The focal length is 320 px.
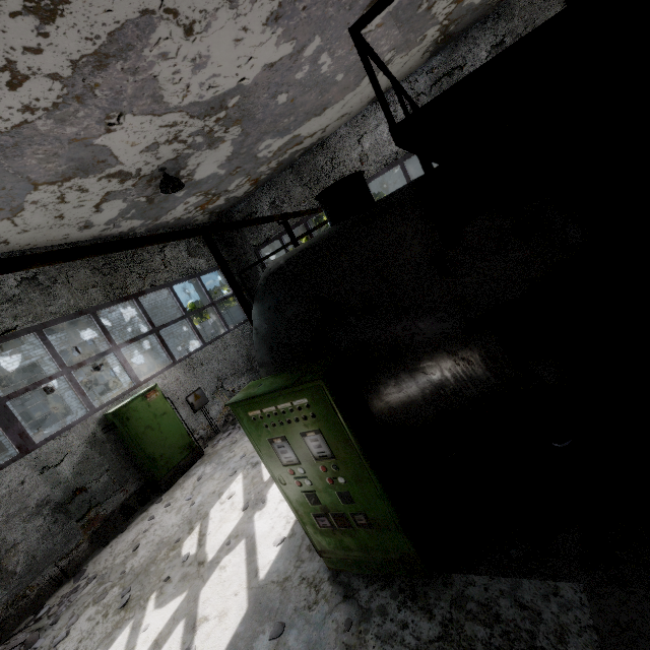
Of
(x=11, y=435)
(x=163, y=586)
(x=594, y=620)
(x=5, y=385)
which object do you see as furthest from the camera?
(x=5, y=385)

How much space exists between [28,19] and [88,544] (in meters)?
9.12

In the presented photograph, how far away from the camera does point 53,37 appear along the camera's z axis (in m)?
3.63

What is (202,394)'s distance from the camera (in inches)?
415

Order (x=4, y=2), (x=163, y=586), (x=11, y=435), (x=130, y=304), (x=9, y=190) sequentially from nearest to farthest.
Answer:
(x=4, y=2) < (x=163, y=586) < (x=9, y=190) < (x=11, y=435) < (x=130, y=304)

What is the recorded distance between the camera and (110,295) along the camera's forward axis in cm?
923

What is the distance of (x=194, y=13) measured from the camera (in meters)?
4.20

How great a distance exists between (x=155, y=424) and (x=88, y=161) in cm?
625

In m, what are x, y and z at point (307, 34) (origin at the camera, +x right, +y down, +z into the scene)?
(-0.31, -5.01, 5.60)

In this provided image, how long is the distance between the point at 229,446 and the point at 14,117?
7.96 m

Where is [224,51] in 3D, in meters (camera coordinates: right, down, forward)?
(-1.56, -4.26, 5.06)

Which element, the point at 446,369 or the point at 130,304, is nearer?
the point at 446,369

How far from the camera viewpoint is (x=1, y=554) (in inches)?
241

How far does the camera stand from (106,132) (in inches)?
216

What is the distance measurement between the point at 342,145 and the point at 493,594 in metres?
11.4

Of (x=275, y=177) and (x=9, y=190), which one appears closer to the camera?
(x=9, y=190)

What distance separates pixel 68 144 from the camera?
5.32 metres

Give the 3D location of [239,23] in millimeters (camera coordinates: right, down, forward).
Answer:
(-1240, -4351, 4695)

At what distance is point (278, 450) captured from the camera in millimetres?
3498

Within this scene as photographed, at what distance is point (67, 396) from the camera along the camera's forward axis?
27.1 m

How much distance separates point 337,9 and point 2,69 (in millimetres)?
4835

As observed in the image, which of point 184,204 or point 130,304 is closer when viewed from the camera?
point 184,204

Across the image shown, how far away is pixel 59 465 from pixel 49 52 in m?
7.63
